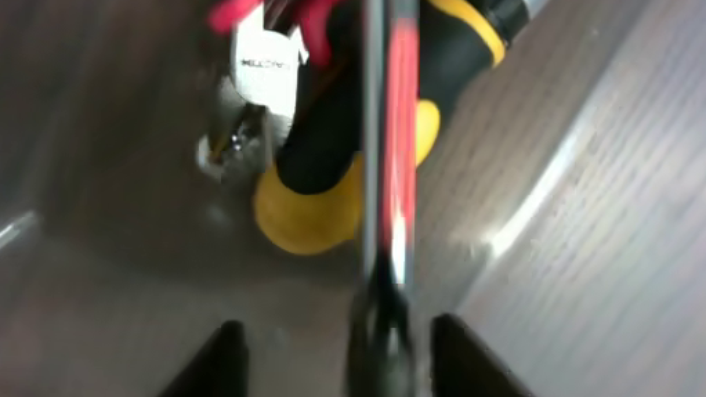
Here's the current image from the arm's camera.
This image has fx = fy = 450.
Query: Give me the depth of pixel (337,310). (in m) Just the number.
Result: 0.139
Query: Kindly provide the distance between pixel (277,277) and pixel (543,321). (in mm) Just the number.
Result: 85
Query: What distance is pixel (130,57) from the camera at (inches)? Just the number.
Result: 4.5
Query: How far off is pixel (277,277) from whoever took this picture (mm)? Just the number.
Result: 135
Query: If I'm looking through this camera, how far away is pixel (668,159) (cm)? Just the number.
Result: 12.7
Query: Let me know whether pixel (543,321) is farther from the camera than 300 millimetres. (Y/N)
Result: N
